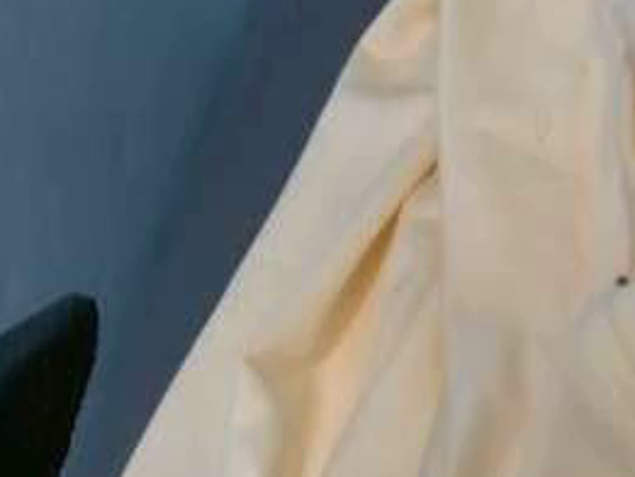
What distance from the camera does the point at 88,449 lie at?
0.445 meters

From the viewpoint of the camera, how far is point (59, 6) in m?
0.501

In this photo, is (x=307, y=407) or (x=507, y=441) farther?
(x=307, y=407)

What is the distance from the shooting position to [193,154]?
0.536m

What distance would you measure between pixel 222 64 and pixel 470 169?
0.384 m

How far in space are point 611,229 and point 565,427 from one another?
0.042m

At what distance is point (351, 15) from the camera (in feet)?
1.412

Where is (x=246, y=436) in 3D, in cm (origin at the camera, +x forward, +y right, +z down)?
(24.1, -2.2, 4.6)

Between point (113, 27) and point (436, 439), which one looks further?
point (113, 27)

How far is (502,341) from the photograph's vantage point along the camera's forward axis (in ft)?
0.636

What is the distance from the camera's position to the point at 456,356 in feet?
0.647

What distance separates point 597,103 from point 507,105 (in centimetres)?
2.6

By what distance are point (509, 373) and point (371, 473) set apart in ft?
0.151

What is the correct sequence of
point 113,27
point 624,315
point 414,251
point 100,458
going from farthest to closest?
point 113,27 → point 100,458 → point 414,251 → point 624,315

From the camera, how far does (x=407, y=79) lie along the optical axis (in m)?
0.302

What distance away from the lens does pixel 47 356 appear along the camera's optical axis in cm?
10.9

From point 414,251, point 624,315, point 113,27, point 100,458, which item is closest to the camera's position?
point 624,315

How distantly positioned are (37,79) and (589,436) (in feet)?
1.337

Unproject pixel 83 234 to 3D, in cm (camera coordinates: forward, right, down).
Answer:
(49.2, -14.4, -0.1)

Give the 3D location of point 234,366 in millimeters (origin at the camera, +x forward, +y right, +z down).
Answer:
(264, -28, 32)

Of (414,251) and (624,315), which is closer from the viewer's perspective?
(624,315)

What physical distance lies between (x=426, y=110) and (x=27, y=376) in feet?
0.651

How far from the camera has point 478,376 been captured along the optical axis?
0.614ft
